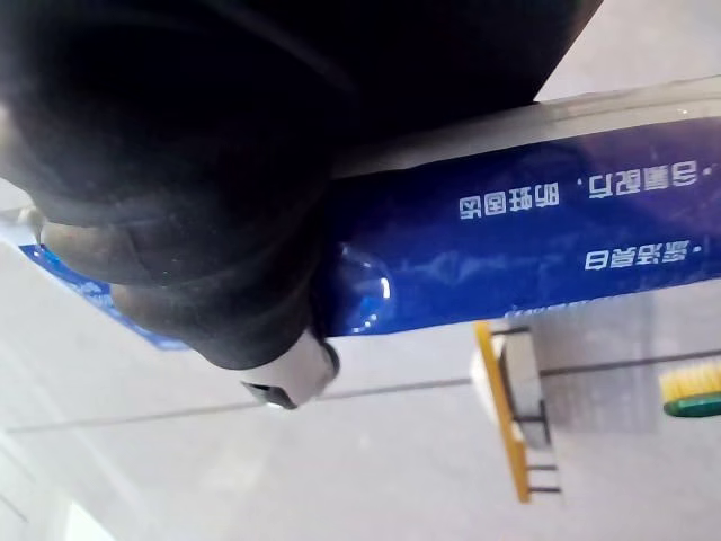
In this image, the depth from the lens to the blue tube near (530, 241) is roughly 8 cm.
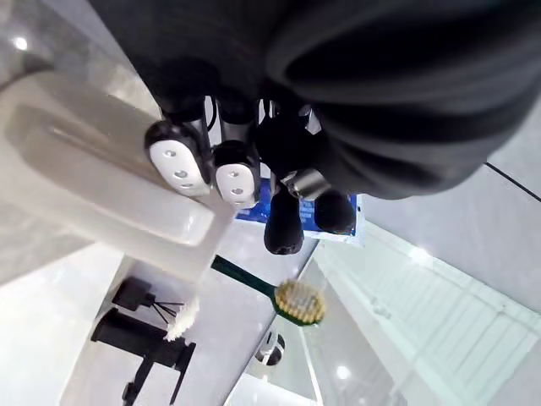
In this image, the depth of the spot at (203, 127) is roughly 9 cm.
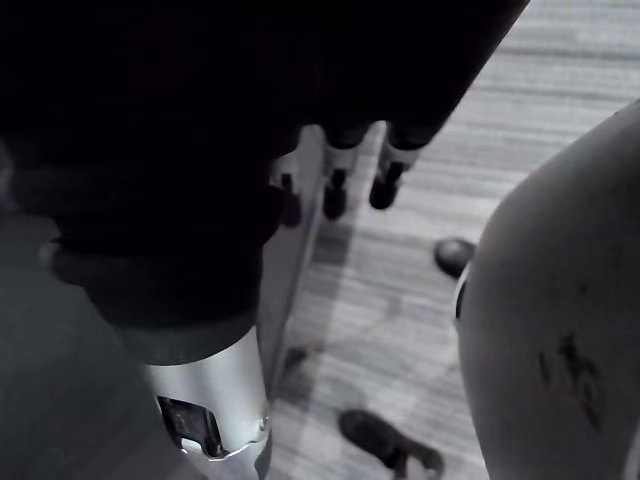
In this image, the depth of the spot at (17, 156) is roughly 4 cm.
